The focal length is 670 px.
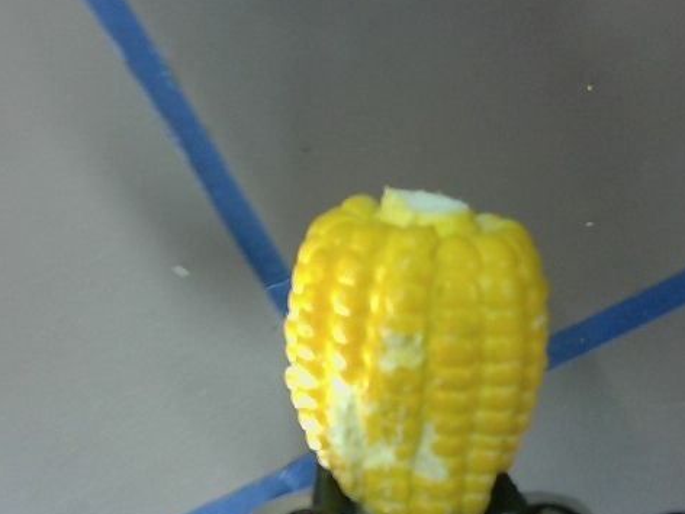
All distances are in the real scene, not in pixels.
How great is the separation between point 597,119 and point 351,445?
126mm

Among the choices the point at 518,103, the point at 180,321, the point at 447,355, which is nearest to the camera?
the point at 447,355

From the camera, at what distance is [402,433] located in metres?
0.11

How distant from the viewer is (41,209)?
0.21m

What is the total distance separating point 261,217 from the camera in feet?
0.68

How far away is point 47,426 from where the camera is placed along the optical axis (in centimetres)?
22.8

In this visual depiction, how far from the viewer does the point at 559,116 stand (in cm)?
19.2

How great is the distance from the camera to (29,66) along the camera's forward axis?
0.20 meters

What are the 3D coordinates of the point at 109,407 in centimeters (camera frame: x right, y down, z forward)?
(-7.6, 4.9, 22.4)

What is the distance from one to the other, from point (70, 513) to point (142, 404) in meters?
0.05

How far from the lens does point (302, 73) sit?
0.19 meters

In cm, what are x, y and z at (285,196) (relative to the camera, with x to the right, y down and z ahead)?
(-1.7, -1.8, 20.4)

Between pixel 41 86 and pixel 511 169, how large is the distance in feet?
0.47

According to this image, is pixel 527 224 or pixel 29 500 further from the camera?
pixel 29 500

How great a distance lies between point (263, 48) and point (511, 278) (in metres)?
0.12

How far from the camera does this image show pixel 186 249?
0.21 meters

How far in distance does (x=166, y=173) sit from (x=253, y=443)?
0.09 m

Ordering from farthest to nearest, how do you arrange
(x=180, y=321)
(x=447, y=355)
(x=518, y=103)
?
(x=180, y=321) > (x=518, y=103) > (x=447, y=355)

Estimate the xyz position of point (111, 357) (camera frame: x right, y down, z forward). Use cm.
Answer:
(-7.5, 3.3, 22.0)

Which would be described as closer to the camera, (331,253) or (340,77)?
(331,253)

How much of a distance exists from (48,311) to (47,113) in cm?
6.3

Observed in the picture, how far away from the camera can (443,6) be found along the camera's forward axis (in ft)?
0.61
